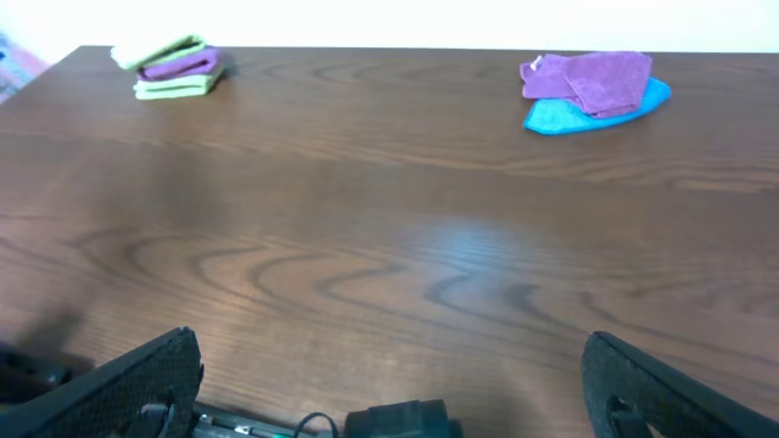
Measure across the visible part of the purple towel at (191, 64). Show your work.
Physical span ~ 15.9 cm
Opposite edges: (143, 80), (219, 56)
Span in pixels = sqrt((219 - 143)**2 + (80 - 56)**2) = 80 px
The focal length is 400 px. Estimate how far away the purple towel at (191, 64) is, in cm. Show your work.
Distance from the camera = focal length * physical span / span in pixels = 400 * 15.9 / 80 = 79.5 cm
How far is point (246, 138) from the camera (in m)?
0.703
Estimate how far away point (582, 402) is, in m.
0.381
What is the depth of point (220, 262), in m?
0.539
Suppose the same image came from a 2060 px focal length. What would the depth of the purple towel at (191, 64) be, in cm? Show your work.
Distance from the camera = focal length * physical span / span in pixels = 2060 * 15.9 / 80 = 409.4 cm
